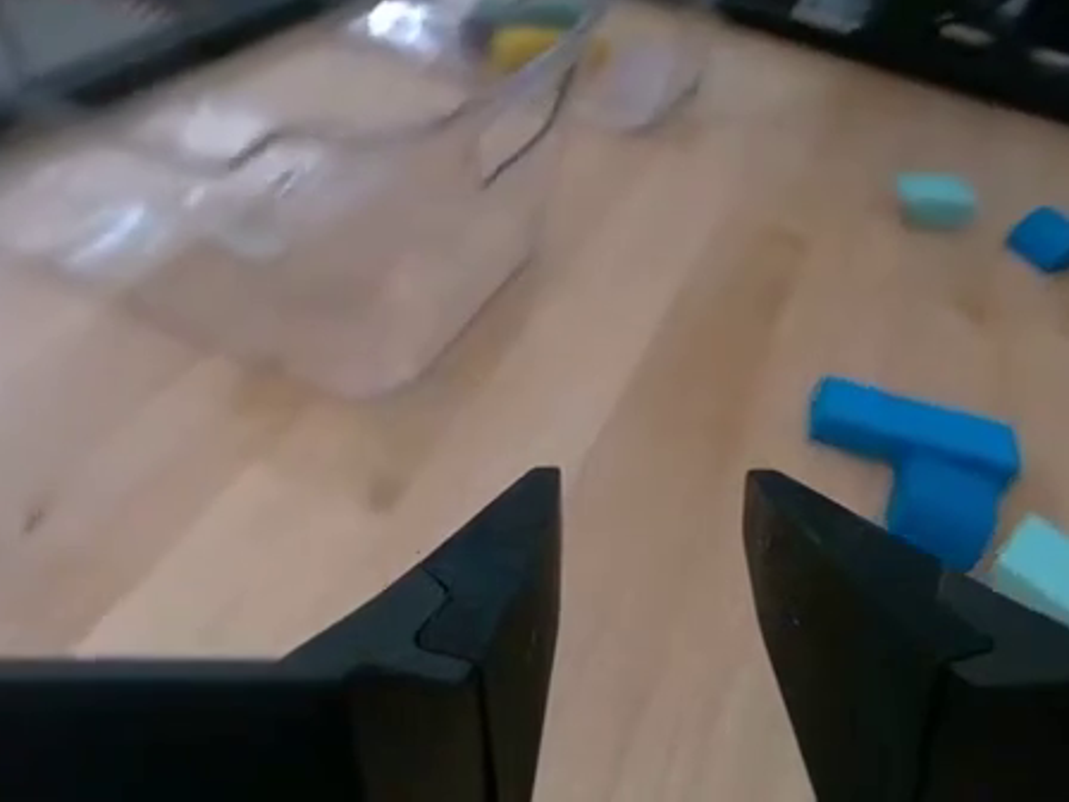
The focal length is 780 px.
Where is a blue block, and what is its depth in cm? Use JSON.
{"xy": [876, 423], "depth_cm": 28.3}
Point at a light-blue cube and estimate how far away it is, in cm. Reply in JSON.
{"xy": [936, 196], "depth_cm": 41.6}
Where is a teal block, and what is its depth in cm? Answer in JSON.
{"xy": [1053, 576], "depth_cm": 23.9}
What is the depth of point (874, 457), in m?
0.288
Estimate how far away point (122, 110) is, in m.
0.387
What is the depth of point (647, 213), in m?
0.392
